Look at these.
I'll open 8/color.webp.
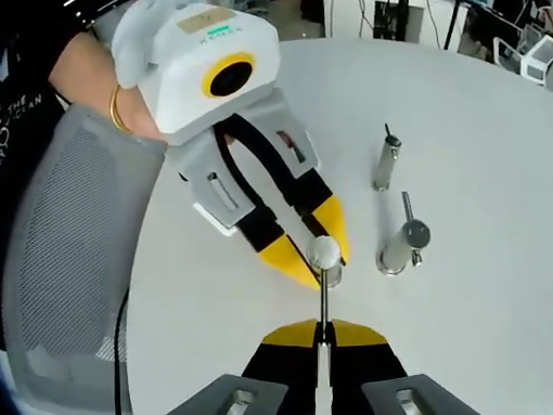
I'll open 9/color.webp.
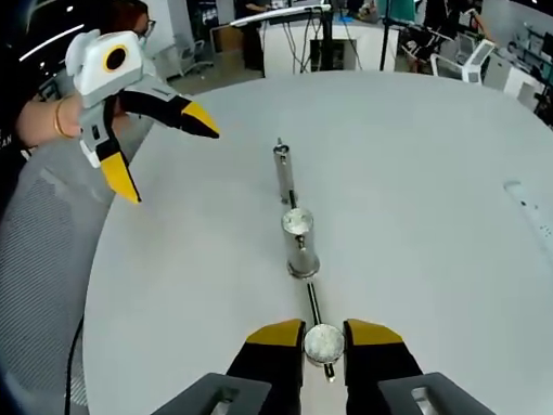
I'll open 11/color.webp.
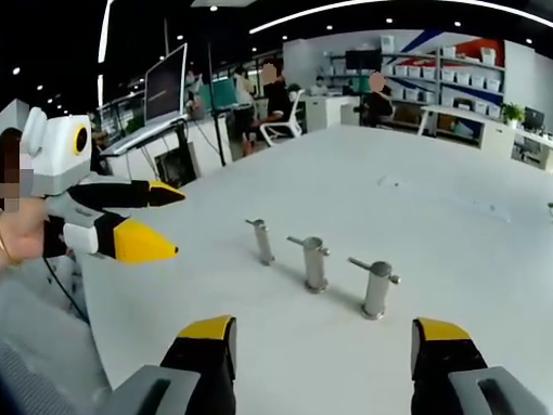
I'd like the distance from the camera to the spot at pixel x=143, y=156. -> 165.8cm.
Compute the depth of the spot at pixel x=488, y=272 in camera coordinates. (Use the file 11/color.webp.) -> 19.5cm.
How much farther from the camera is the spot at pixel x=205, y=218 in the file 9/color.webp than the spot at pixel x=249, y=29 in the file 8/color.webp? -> 16.1cm.
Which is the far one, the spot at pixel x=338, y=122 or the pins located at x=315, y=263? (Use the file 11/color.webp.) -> The spot at pixel x=338, y=122.
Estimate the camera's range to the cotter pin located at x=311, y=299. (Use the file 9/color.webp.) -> 16.3cm.
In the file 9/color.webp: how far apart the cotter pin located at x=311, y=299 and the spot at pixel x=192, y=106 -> 20.8cm.
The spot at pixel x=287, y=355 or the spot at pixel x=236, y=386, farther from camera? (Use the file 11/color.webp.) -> The spot at pixel x=287, y=355.
